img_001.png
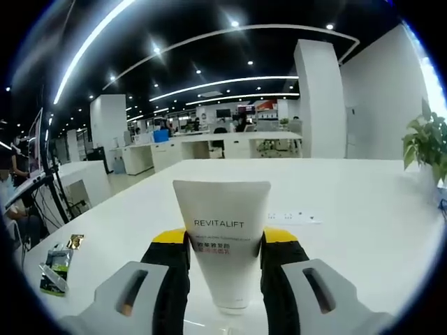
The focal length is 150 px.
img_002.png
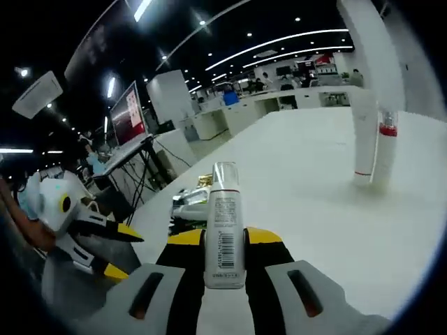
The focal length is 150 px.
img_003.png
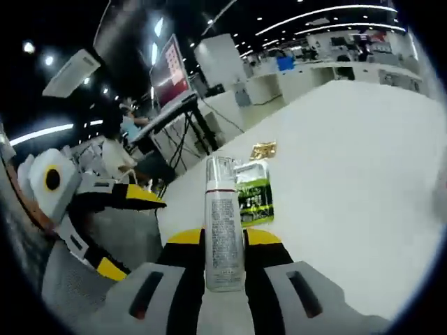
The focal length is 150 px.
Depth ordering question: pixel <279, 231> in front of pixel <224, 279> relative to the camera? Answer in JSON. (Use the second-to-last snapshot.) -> {"result": false}
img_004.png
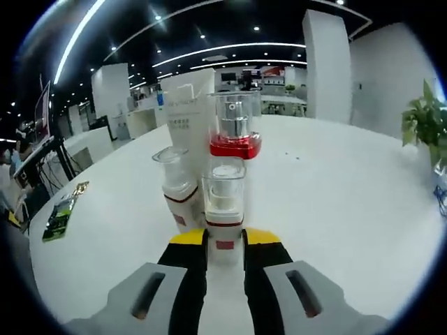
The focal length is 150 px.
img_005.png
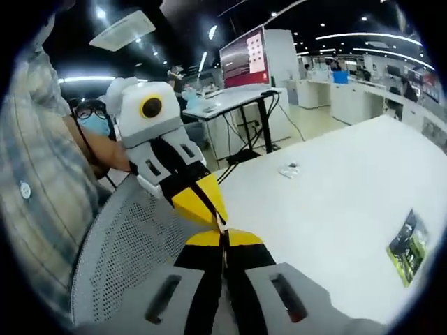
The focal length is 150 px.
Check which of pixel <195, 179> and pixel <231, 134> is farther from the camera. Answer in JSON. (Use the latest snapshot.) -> {"result": "pixel <231, 134>"}
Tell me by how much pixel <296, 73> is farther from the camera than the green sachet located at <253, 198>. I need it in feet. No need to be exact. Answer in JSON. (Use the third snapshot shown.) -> {"result_ft": 6}
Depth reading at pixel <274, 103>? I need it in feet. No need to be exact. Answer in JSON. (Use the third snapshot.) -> {"result_ft": 10}
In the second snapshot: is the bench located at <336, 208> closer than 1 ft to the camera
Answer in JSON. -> {"result": true}
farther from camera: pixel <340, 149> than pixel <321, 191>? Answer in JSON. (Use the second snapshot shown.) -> {"result": true}
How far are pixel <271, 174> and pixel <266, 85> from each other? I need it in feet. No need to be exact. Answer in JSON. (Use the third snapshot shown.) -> {"result_ft": 12}
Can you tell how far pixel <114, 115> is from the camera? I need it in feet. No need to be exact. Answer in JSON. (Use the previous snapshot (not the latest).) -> {"result_ft": 11}
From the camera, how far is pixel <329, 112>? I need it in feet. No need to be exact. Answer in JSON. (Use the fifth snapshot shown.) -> {"result_ft": 9}
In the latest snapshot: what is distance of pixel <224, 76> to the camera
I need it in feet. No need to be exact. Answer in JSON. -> {"result_ft": 2}
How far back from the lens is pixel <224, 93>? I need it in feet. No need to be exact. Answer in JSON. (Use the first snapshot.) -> {"result_ft": 17}
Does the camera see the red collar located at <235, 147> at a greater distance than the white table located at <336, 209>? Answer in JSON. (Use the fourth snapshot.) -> {"result": false}
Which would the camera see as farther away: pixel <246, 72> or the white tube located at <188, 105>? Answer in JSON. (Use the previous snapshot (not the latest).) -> {"result": "pixel <246, 72>"}
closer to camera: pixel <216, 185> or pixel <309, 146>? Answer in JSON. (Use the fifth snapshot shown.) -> {"result": "pixel <216, 185>"}
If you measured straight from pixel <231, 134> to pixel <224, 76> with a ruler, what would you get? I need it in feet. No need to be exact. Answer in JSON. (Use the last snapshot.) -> {"result_ft": 4}
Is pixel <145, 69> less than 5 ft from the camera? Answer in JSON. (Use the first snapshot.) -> {"result": false}
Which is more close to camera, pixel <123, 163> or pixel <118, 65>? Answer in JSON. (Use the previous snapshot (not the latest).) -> {"result": "pixel <123, 163>"}
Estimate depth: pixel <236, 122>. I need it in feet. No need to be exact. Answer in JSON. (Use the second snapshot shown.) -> {"result_ft": 10}
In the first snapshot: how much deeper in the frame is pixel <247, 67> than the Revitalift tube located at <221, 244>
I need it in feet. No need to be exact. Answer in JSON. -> {"result_ft": 11}
